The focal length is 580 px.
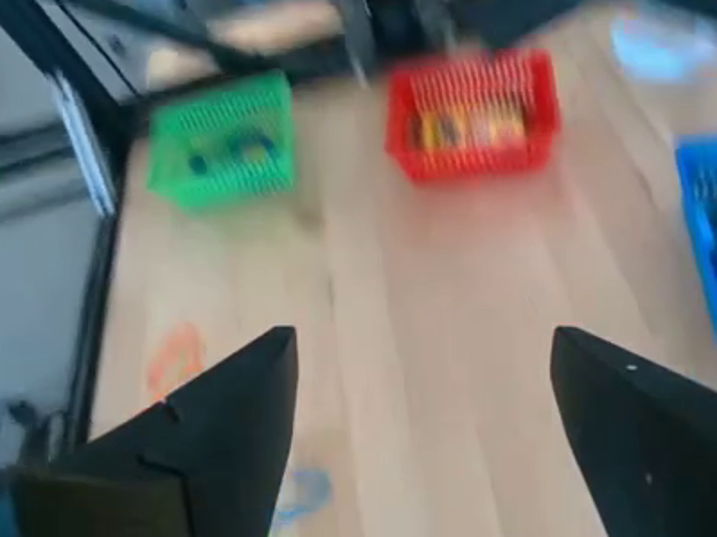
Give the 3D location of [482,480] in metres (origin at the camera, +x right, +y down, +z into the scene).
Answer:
(0.087, 0.147, 0.406)

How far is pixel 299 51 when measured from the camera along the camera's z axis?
0.70 meters

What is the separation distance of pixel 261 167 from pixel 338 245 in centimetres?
11.2

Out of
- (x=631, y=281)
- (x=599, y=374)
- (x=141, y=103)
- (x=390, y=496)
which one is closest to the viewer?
(x=599, y=374)

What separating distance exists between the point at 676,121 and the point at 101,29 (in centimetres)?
58.8

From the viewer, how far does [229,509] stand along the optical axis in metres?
0.07

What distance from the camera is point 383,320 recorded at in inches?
19.48

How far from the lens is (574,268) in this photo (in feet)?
1.54

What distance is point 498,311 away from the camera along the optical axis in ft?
1.54

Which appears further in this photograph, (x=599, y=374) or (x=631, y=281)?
(x=631, y=281)

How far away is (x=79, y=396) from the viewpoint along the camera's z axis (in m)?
0.54

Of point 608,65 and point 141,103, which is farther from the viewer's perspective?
point 141,103

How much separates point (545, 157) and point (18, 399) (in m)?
1.62

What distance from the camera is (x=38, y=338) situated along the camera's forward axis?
1723 millimetres

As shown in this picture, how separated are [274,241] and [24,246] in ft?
5.67

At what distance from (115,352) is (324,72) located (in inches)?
15.01

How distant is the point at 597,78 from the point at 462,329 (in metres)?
0.30

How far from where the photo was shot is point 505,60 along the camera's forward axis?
54.2cm

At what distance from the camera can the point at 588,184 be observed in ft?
1.67

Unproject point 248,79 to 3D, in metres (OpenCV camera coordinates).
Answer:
(-0.128, -0.222, 0.683)

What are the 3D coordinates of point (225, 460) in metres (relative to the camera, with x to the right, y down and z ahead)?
(-0.016, 0.023, 0.070)

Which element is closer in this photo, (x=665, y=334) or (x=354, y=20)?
(x=665, y=334)

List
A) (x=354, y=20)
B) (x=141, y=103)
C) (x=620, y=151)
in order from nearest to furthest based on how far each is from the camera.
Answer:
1. (x=620, y=151)
2. (x=354, y=20)
3. (x=141, y=103)
